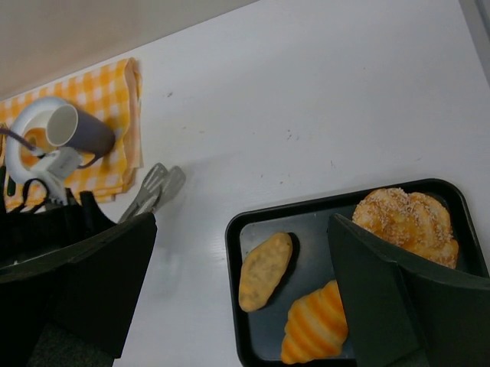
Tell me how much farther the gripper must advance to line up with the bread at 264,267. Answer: 105 mm
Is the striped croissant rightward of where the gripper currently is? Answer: yes
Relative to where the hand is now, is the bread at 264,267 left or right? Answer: right
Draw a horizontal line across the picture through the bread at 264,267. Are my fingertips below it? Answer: no
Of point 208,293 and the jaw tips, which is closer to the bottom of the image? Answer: point 208,293
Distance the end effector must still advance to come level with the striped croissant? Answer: 23 mm
